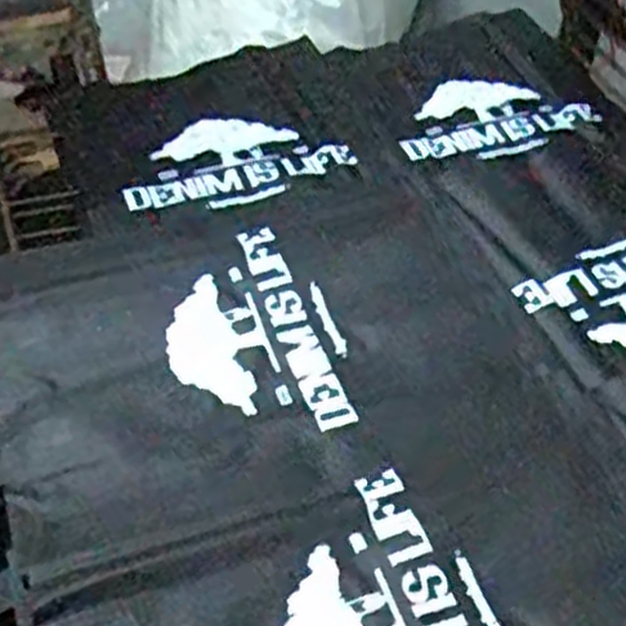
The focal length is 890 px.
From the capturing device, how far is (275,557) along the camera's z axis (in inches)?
22.36

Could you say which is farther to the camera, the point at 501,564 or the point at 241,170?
the point at 241,170

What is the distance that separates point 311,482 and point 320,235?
252mm

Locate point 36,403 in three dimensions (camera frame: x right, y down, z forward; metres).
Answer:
(-0.205, 0.068, 0.673)

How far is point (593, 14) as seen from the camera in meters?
0.999

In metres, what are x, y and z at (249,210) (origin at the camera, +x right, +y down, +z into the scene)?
(-0.057, -0.092, 0.812)

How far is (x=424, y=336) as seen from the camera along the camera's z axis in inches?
27.35

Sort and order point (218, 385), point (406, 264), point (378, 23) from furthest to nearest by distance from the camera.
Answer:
point (378, 23) → point (406, 264) → point (218, 385)

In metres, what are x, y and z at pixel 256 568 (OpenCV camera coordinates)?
(-0.035, 0.163, 0.563)

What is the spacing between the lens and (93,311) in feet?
2.470

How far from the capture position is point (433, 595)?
541mm

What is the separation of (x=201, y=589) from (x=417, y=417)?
194 mm

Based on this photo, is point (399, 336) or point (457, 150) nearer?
point (399, 336)

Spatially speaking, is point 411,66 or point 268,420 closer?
point 268,420

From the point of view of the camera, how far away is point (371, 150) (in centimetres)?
86.8

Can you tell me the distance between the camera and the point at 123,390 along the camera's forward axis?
2.224 feet

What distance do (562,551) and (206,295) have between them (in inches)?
13.54

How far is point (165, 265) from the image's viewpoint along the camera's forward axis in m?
0.780

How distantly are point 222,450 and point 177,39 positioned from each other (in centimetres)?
77.2

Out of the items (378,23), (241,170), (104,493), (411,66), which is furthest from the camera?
(378,23)

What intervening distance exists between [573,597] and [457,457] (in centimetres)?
12.2

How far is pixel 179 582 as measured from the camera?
21.87 inches

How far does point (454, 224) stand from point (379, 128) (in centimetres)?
15.6
